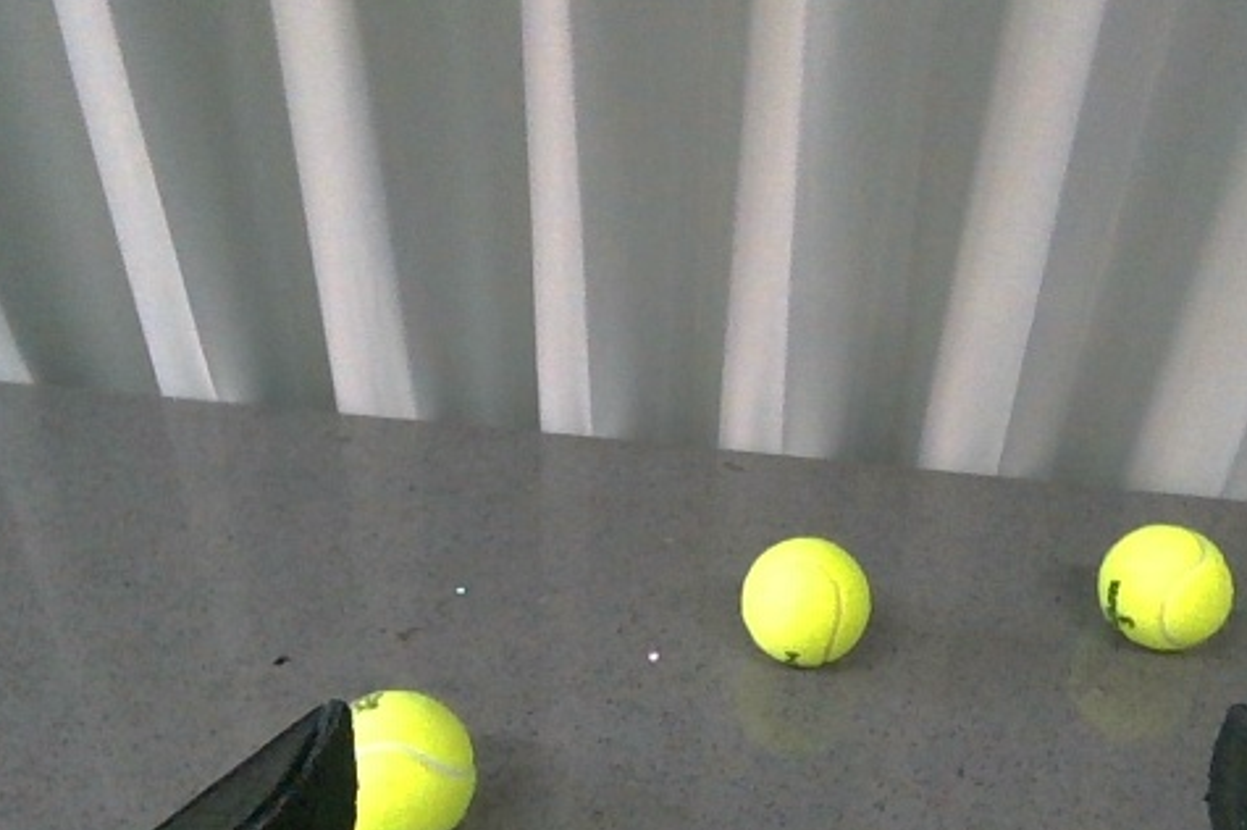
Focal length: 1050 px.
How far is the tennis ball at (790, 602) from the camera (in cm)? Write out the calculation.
Actual span ≈ 6.6 cm
Endpoints: (741, 602), (870, 602)
Apparent span = 870 - 741 = 129 px
Distance from the camera = focal length · actual span / apparent span = 1050 · 6.6 / 129 = 53.7 cm
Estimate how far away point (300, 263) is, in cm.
75.4
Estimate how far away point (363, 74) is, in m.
0.653
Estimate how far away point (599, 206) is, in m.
0.674
